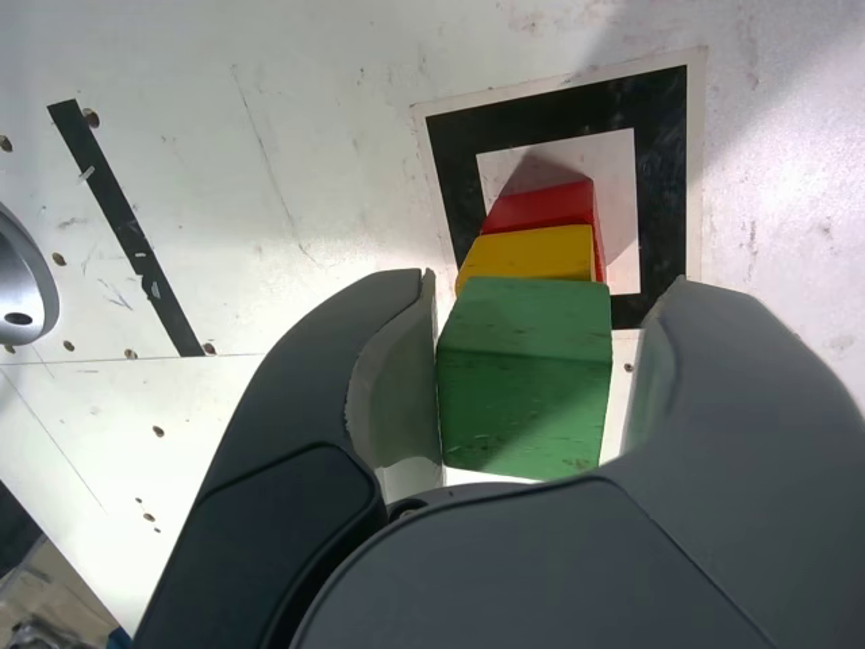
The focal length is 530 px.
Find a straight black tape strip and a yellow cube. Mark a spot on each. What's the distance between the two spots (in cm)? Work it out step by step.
Straight black tape strip: pixel (68, 115), depth: about 26.0 cm
Yellow cube: pixel (545, 253), depth: about 16.7 cm
Gap across the image: about 23.1 cm
Depth gap = 26.0 - 16.7 = 9.3 cm
Straight-line distance = sqrt(gap across the image^2 + depth gap^2) = sqrt(23.1^2 + 9.3^2) = 24.9 cm
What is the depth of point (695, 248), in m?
0.213
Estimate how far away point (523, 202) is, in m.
0.210
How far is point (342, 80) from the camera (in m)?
0.217
